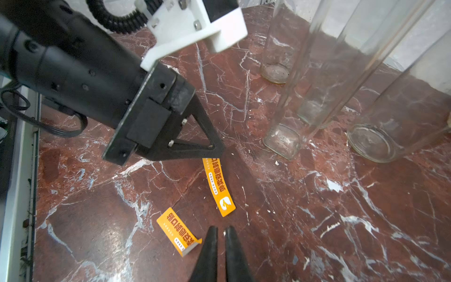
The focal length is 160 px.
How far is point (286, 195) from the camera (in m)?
0.20
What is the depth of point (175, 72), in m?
0.10
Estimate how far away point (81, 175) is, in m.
0.21
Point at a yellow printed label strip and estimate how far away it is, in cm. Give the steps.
Pixel: (180, 236)
Edges: (161, 215), (192, 248)
Apparent size = sqrt((192 - 161)^2 + (248 - 215)^2) = 45 px
Actual size: about 5.1 cm
Distance from the camera = focal length * actual size / apparent size = 160 * 5.1 / 45 = 18.1 cm
